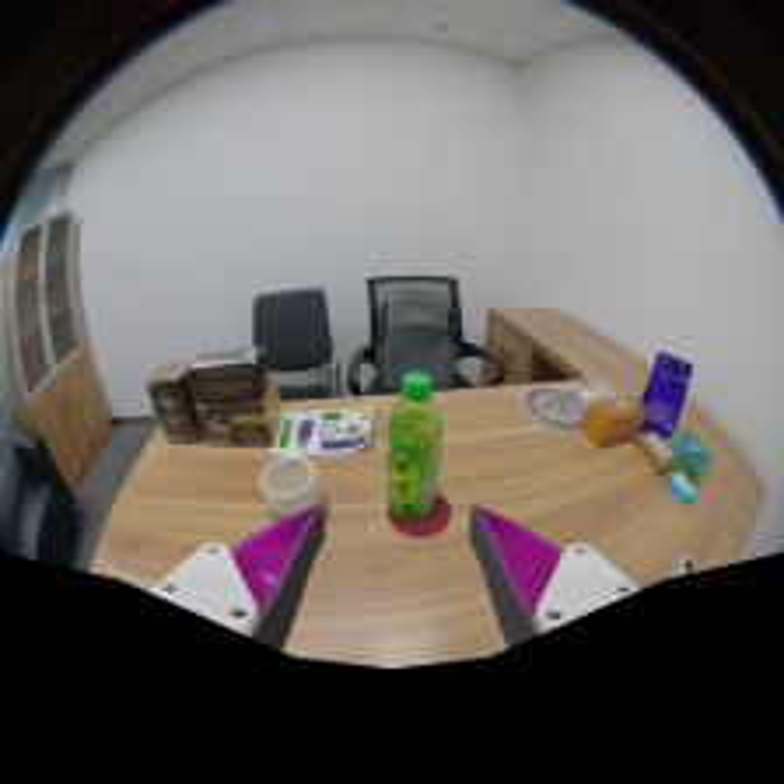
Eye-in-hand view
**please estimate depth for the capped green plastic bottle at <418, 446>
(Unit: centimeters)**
33.1 centimeters.

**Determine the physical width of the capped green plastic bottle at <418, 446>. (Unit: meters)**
0.055 meters.

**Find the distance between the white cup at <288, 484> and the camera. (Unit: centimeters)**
40.0 centimeters.

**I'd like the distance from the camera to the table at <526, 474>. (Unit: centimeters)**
45.7 centimeters.

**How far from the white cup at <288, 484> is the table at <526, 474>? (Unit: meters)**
0.371 meters.

